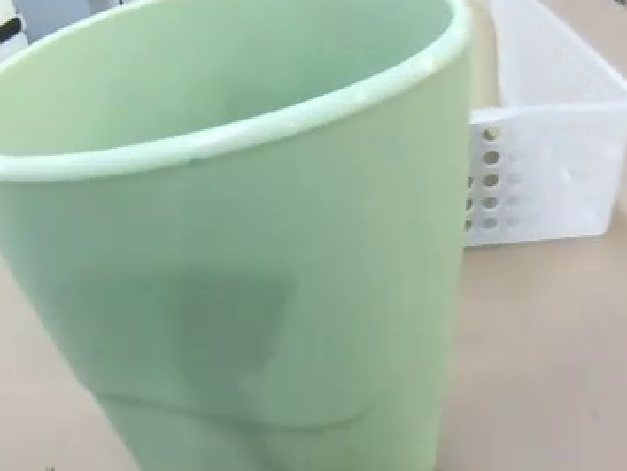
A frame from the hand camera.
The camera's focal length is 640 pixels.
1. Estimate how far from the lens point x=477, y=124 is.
Looks like 9.8in.
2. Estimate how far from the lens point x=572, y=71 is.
Looks like 12.6in.
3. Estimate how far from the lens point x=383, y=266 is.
Looks like 3.1in.
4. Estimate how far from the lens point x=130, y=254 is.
Looks like 2.8in.
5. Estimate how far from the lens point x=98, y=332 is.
Looks like 3.2in.
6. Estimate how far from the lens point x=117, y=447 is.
Looks like 9.0in.
